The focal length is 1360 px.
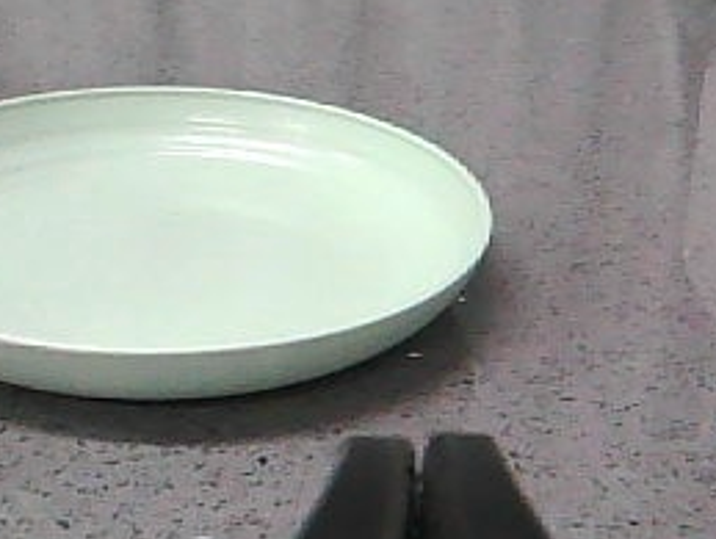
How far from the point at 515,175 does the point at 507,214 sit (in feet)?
0.128

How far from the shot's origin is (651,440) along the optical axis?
14.39 inches

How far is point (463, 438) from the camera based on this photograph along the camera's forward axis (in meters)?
0.115

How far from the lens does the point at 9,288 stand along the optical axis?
406mm

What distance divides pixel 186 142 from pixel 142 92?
0.086 feet

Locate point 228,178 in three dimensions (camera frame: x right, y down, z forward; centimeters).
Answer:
(-4.5, -3.2, 48.1)

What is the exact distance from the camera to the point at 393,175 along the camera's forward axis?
46.9cm

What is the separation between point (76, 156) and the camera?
48.6 centimetres

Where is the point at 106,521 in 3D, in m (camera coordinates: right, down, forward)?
(-0.057, 0.057, 0.321)

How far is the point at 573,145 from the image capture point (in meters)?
0.567

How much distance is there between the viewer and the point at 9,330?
38.5 cm

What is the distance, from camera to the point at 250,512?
1.073 feet

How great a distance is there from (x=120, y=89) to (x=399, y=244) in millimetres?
135

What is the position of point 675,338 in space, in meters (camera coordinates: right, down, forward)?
(0.097, 0.021, 0.417)

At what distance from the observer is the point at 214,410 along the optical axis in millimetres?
364
